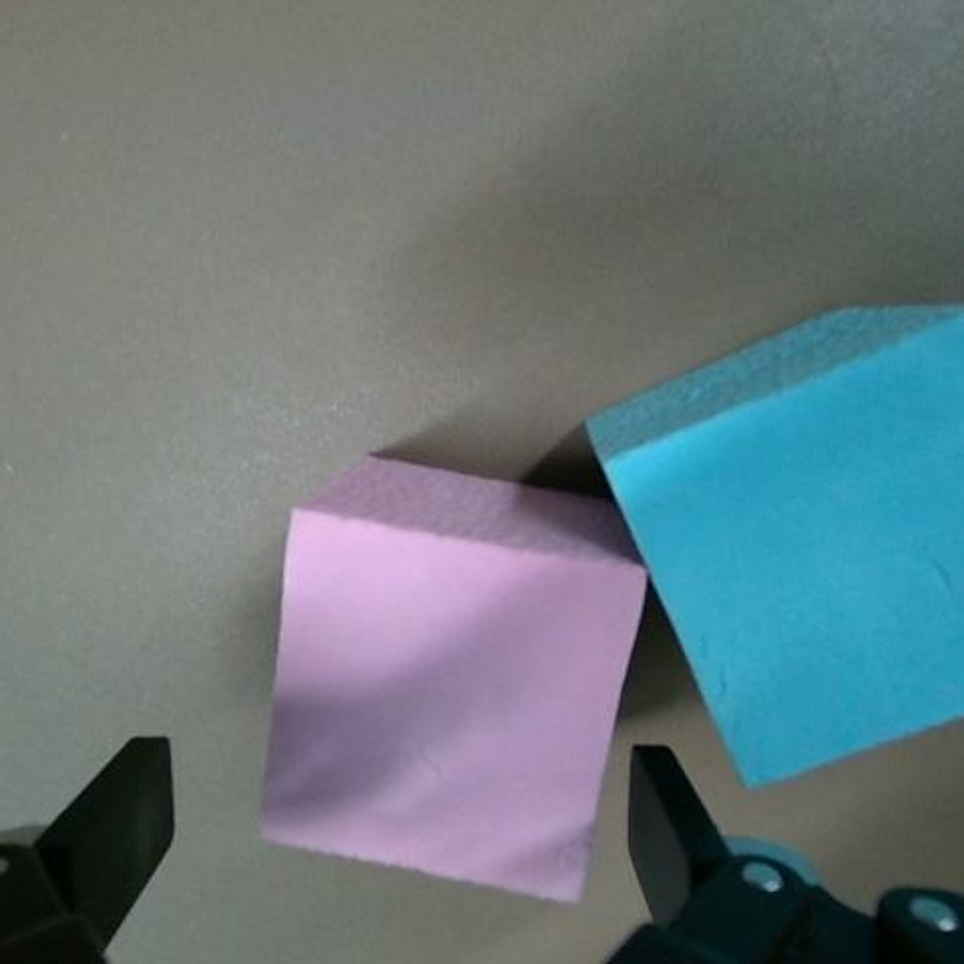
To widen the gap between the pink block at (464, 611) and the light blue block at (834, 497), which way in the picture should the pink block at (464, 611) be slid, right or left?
left
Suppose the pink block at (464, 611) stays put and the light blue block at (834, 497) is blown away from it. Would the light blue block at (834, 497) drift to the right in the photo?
yes
